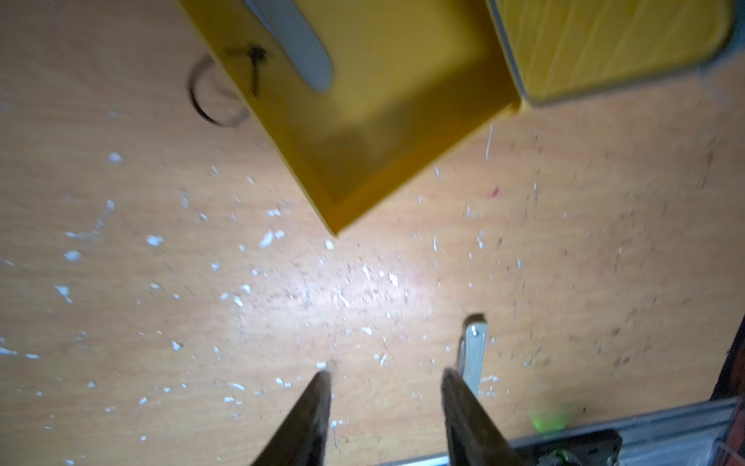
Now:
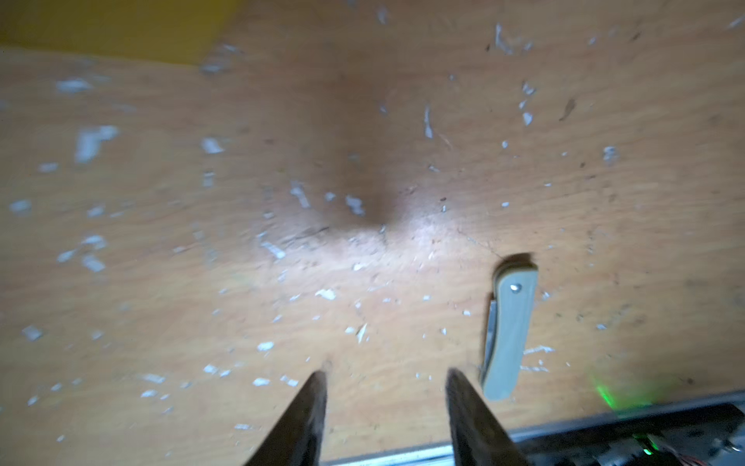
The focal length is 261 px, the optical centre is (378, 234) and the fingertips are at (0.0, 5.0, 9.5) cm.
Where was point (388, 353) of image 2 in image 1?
[397, 375]
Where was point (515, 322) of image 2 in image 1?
[475, 356]
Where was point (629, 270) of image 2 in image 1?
[537, 328]
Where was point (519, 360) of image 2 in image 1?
[478, 386]
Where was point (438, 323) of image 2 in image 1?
[430, 355]
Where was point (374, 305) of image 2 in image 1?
[393, 340]
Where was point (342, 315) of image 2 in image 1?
[374, 345]
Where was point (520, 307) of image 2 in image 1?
[478, 346]
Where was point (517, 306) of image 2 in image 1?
[476, 345]
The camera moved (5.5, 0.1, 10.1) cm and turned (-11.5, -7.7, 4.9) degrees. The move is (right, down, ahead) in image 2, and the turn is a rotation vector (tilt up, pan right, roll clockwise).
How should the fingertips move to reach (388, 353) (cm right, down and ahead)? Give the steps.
In image 1: (397, 375)
Lens distortion: small
Corrected for the turn = (397, 375) rotated by (11.5, 7.7, -4.9) degrees = (439, 312)
Disparity in x = 439 - 388 = 51 px
Pixels from centre = 439 - 378 = 61 px
Depth = (focal length * move right - pixels from centre * move ahead) / disparity = (261 * 5.5 - 61 * 10.1) / 51 = (1435.5 - 616.1) / 51 = 819.4 / 51 = 16.1 cm
Right of the camera ≈ 0.6 cm
Down from the camera ≈ 6.9 cm
Offset = (right, down, depth) - fingertips = (0.6, 6.9, 16.1) - (0.0, 5.0, 9.5) = (0.6, 1.9, 6.6) cm
Between the fingers? no
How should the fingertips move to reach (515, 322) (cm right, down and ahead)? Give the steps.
In image 1: (475, 356)
Lens distortion: small, but non-square pixels can throw off triangulation
Estimated depth ≈ 15.0 cm
Right of the camera ≈ 7.8 cm
Down from the camera ≈ 4.7 cm
Offset = (right, down, depth) - fingertips = (7.8, 4.7, 15.0) - (0.0, 5.0, 9.5) = (7.8, -0.3, 5.5) cm
Between the fingers? no
